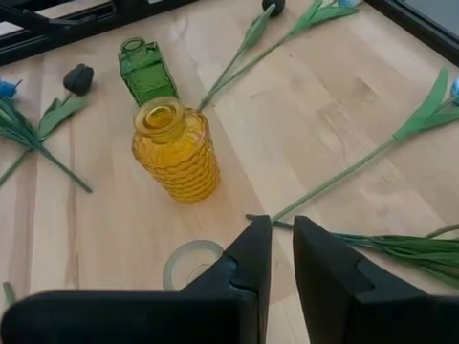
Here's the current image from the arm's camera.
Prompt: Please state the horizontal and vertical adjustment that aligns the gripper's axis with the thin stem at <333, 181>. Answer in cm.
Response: Move 6.8 centimeters right and 6.2 centimeters down.

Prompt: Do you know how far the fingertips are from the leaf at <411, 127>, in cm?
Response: Close to 27.5 centimeters.

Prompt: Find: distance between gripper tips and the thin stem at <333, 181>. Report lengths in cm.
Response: The gap is 21.6 centimeters.

